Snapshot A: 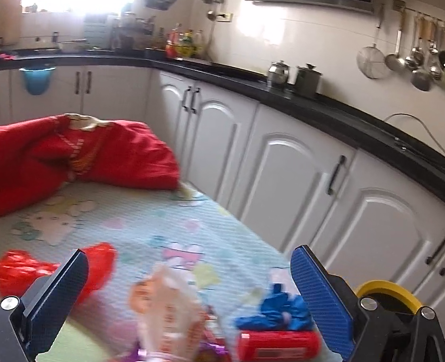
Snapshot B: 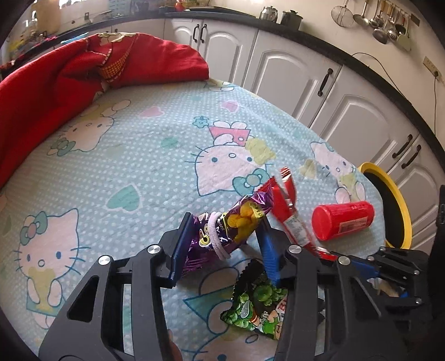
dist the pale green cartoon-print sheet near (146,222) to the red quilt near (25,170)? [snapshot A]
21.1 centimetres.
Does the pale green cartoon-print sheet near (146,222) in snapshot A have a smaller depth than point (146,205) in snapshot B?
No.
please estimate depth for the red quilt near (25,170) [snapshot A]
29.1 centimetres.
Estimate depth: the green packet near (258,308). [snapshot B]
8.7 centimetres.
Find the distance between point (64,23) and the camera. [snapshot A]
123.5 centimetres.
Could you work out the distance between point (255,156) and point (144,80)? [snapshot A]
89.5 centimetres.
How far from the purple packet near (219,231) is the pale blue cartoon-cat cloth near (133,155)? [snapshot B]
11.9 centimetres.
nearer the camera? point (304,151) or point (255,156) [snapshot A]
Point (304,151).
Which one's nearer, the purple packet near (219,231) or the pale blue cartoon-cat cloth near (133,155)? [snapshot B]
The purple packet.
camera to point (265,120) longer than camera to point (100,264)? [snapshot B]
Yes.
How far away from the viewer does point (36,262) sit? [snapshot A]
18.7 centimetres.
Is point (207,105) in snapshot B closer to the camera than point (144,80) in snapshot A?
Yes.
